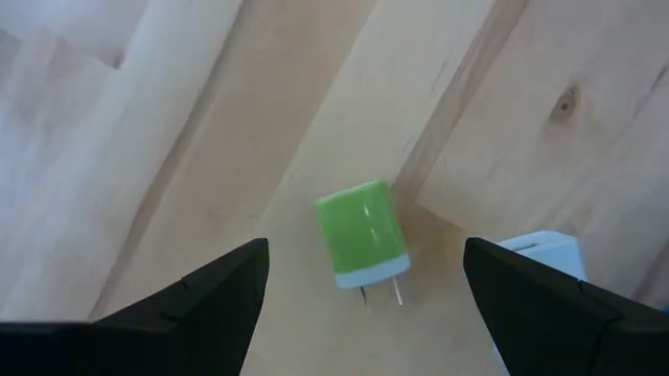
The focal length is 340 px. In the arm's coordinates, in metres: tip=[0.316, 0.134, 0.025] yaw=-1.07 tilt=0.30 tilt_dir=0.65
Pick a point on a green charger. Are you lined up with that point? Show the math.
Green charger: pixel (362, 235)
Going straight down, the gripper lands at: (367, 242)
Offset right in the picture ≈ -0.002 m
Offset up in the picture ≈ 0.002 m
Picture right, in the arm's axes = (cos(yaw), sin(yaw)) = (cos(-1.07), sin(-1.07)) = (0.480, -0.877)
Picture up, in the arm's axes = (-sin(yaw), cos(yaw)) = (0.877, 0.480)
Move = offset right × picture right + offset up × picture up = -0.002 × (0.480, -0.877) + 0.002 × (0.877, 0.480) = (0.001, 0.003) m
Target = tip + move = (0.316, 0.134) + (0.001, 0.003) = (0.317, 0.137) m
Length of the move = √(0.001² + 0.003²) = 0.003 m
Lined up (within 0.02 m)? 0.003 < 0.02, so yes
